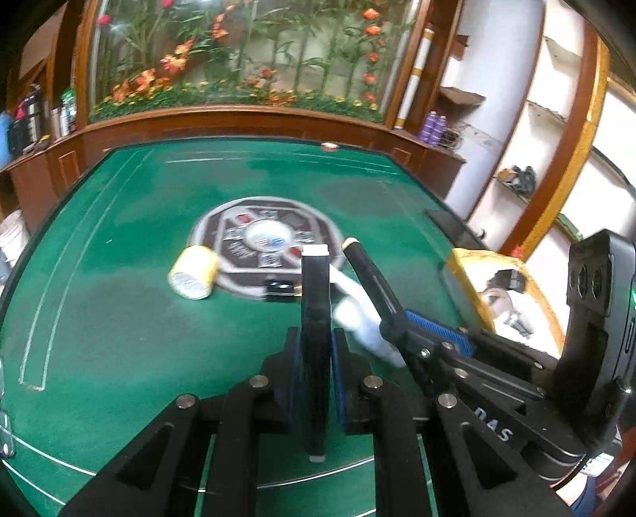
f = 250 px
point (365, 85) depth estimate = 110 centimetres
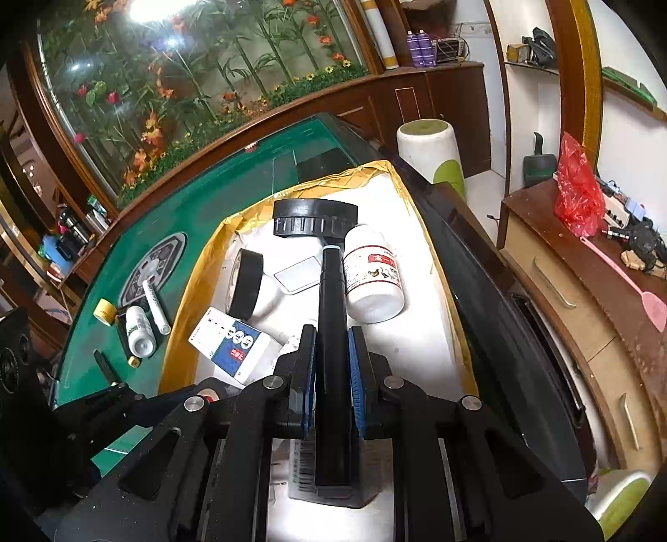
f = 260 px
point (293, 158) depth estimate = 45 centimetres
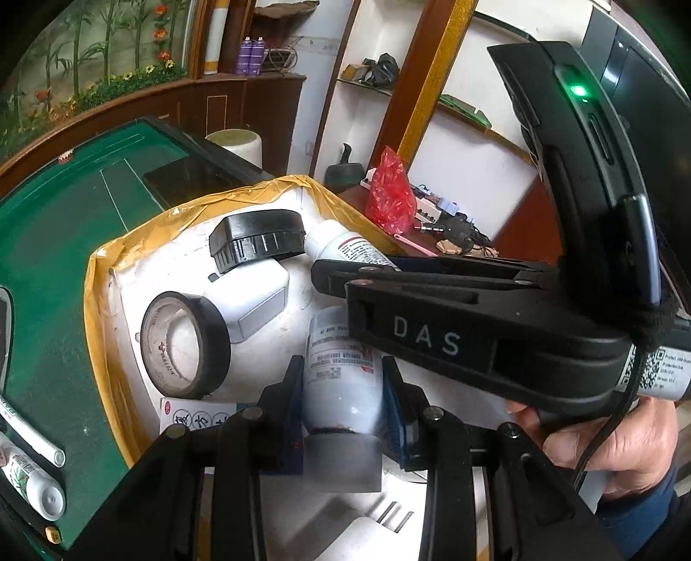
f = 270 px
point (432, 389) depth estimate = 16 centimetres
